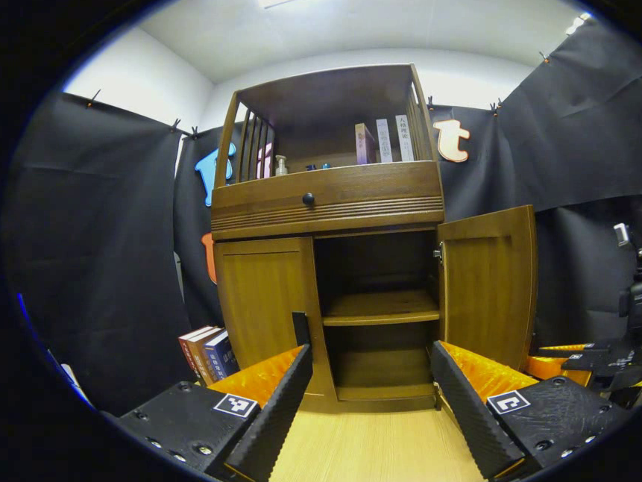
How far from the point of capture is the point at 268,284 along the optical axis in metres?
0.515

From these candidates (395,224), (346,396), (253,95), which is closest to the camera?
(395,224)

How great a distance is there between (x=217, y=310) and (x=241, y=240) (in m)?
0.712

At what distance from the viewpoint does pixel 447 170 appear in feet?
3.012

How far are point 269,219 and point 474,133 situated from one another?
1083mm

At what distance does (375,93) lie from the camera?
620 mm

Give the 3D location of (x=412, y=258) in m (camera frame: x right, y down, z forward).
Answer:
(0.324, 0.072, 0.800)

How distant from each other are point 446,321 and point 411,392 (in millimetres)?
276

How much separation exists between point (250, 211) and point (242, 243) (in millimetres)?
83

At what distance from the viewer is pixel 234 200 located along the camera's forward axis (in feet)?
1.765

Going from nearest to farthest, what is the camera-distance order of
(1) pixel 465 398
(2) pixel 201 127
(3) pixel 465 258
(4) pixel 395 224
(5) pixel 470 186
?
(1) pixel 465 398 < (3) pixel 465 258 < (4) pixel 395 224 < (5) pixel 470 186 < (2) pixel 201 127

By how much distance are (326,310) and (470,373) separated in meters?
0.506

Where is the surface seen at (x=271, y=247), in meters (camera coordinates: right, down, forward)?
(-0.108, 0.015, 0.510)

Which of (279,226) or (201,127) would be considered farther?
(201,127)

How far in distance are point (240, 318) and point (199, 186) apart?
0.877 meters

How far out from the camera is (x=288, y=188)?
1.655 feet

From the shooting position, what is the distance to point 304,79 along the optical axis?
560 millimetres

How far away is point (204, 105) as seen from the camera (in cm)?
135.1

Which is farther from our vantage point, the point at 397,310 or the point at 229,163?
the point at 229,163

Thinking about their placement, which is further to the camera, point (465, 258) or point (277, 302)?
point (277, 302)

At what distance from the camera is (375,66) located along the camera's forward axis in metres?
0.486

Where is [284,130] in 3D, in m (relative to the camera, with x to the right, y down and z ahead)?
(-0.173, -0.507, 0.885)

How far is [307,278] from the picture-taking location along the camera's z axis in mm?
491
